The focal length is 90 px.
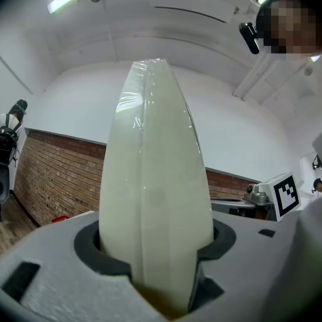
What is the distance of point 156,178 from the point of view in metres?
0.071

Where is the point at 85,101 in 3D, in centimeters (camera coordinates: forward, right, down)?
(89.7, -97.9, -79.0)

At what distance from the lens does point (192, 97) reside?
1.016 meters

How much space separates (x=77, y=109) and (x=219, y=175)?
6.207ft

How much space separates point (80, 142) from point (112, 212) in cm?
129.4

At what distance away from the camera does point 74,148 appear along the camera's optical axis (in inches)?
35.04

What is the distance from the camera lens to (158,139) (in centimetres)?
8.1

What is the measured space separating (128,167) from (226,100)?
5.421 feet

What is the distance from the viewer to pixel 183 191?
2.68 inches

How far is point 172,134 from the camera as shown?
0.083 metres

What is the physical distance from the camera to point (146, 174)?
7.2 cm

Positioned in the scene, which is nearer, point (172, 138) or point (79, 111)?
point (172, 138)

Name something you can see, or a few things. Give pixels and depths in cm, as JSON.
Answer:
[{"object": "folder", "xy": [156, 189], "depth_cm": 6.9}]

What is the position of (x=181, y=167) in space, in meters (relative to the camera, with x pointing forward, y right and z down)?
(0.074, 0.016, 0.005)

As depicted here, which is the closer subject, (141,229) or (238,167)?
(141,229)

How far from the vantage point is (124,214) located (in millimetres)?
62

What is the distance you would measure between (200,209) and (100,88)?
5.269 feet

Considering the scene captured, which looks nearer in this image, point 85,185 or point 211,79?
point 85,185
